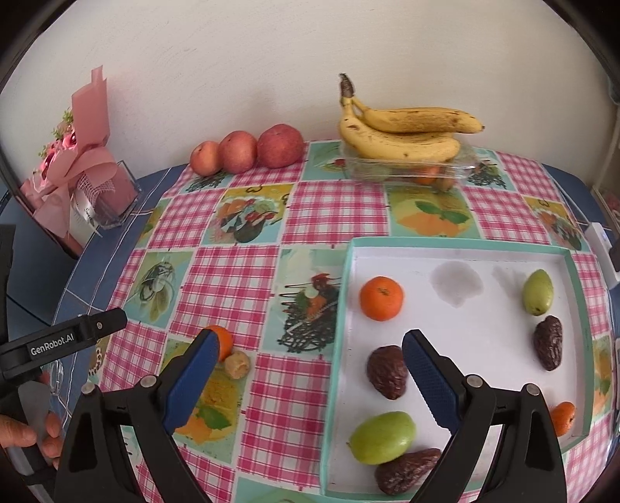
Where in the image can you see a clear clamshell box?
[407,168]

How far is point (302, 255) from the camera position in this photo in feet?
0.863

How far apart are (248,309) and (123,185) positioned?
0.448m

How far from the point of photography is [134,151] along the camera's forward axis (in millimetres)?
448

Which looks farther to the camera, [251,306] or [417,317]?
[251,306]

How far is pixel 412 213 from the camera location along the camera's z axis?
0.265 m

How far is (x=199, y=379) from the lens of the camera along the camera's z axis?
0.278 feet

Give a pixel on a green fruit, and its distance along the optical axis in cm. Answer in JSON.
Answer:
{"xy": [382, 437], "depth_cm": 12.6}

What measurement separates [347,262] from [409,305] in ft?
0.235

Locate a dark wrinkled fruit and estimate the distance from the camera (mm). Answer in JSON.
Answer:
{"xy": [386, 372], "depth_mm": 156}

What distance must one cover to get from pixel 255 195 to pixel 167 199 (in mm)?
210

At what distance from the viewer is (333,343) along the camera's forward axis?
0.680 ft

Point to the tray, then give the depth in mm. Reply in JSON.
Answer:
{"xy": [457, 248], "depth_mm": 207}

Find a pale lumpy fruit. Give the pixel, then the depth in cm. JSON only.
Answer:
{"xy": [237, 365], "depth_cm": 19.1}

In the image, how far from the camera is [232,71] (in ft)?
0.989

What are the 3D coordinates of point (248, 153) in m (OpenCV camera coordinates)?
(-0.101, -0.189, 0.361)

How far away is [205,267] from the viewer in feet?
0.930

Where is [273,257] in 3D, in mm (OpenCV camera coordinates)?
(-41, -10, 270)

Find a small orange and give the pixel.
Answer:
(563, 418)

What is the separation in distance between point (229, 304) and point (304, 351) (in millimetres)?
100

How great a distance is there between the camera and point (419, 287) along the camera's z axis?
0.212 meters

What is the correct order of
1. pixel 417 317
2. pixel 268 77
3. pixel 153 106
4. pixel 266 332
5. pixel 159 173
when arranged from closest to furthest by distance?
1. pixel 417 317
2. pixel 266 332
3. pixel 268 77
4. pixel 153 106
5. pixel 159 173

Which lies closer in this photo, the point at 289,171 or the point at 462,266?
the point at 462,266
